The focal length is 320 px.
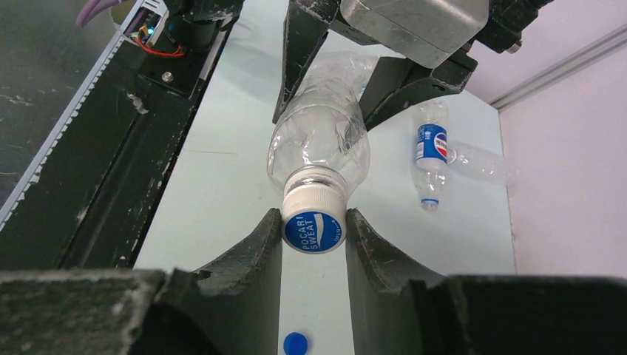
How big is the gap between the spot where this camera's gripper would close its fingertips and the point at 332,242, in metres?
0.02

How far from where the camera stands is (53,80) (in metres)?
0.38

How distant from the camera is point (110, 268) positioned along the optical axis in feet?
1.14

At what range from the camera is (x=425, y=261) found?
56.8 cm

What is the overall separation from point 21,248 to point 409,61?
1.310 feet

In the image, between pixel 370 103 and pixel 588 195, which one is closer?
pixel 370 103

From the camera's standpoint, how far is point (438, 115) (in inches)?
25.43

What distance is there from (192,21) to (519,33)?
40.0 cm

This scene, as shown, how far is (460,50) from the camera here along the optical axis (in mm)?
156

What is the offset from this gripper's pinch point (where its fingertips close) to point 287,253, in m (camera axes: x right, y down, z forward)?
(-0.039, 0.089, 0.302)

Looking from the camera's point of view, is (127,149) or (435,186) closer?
(127,149)

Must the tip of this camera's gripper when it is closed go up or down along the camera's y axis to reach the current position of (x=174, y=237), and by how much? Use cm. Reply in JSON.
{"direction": "down", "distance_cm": 5.5}

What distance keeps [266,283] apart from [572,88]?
2.974 ft

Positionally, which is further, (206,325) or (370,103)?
(370,103)

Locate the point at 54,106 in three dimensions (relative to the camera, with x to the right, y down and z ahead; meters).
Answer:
(-0.308, -0.083, 0.370)

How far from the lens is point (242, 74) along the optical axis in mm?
513

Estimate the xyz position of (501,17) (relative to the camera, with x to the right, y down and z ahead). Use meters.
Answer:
(0.059, -0.051, 0.101)

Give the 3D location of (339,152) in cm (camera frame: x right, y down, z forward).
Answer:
(1.2, -1.3, 16.6)

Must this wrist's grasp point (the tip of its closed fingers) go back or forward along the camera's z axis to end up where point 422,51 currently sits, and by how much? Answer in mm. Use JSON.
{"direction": "back", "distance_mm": 41}

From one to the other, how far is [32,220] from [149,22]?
0.31 m

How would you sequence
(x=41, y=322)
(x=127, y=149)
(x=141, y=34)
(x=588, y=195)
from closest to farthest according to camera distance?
(x=41, y=322)
(x=127, y=149)
(x=141, y=34)
(x=588, y=195)

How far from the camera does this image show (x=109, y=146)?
383 millimetres

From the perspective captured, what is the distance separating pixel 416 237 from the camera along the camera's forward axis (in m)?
0.58

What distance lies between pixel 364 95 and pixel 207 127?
11.36 inches

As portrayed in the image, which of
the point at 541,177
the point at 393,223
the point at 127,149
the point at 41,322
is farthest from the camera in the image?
the point at 541,177

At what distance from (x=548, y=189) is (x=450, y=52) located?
29.82 inches

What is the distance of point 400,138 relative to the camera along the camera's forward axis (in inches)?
25.21
